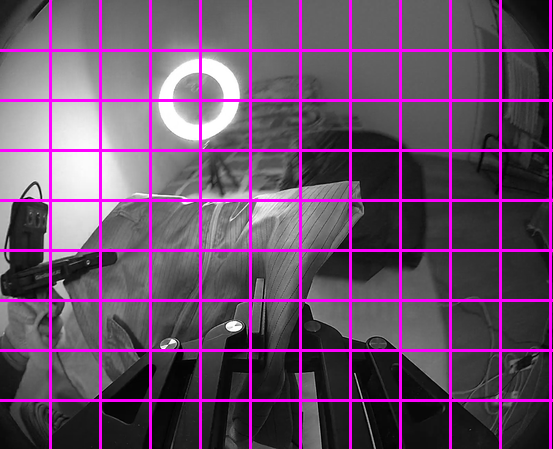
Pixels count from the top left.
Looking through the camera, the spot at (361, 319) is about 0.370 meters away.
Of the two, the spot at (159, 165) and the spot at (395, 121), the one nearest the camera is the spot at (159, 165).
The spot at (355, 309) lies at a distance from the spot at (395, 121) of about 1.737 meters.
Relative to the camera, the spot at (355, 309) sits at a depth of 0.390 meters.
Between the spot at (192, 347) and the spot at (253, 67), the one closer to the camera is the spot at (192, 347).
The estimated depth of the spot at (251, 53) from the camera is 1.219 meters.
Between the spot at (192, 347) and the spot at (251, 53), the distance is 1.821 meters.
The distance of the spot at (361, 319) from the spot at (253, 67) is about 1.754 meters.
